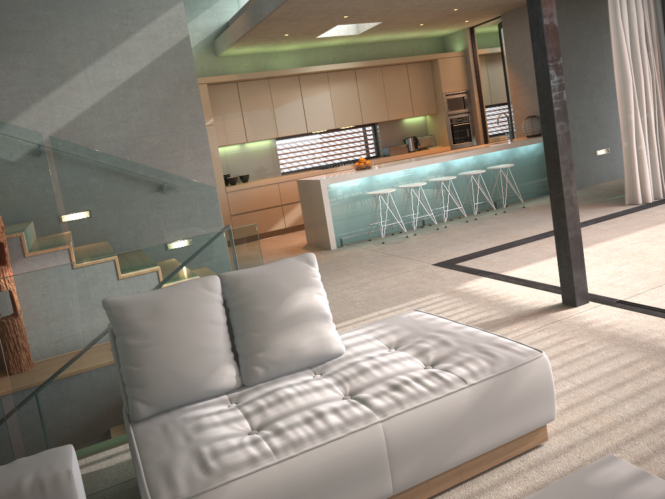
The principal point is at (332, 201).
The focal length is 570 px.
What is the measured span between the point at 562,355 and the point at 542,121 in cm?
154

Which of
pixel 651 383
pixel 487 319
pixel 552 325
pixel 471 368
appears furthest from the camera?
pixel 487 319

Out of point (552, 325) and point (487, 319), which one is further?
point (487, 319)

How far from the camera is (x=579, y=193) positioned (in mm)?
8531

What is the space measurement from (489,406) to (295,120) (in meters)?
7.61

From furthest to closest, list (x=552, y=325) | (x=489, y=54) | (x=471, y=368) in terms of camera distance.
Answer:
(x=489, y=54), (x=552, y=325), (x=471, y=368)

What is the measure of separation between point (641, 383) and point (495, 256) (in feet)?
9.63

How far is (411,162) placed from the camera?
7.70m

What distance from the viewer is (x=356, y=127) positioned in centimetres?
1044

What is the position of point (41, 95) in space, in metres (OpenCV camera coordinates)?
(-2.95, -1.07, 5.81)

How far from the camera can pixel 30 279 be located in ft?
9.04

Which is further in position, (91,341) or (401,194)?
(401,194)

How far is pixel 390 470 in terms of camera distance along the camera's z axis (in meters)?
2.00

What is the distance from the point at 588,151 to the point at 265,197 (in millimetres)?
5132

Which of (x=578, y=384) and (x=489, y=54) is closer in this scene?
(x=578, y=384)

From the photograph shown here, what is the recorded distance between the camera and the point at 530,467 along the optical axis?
2.23 m

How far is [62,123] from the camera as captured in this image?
5.90 m

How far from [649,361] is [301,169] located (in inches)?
296

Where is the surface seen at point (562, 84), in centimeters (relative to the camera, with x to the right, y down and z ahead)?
(150, -77, 375)

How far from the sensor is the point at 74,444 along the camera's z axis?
9.38 feet

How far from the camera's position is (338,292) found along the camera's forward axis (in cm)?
520

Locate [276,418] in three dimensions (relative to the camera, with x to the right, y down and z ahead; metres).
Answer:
(-0.21, 0.80, 2.12)

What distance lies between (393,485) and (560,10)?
8.40 meters
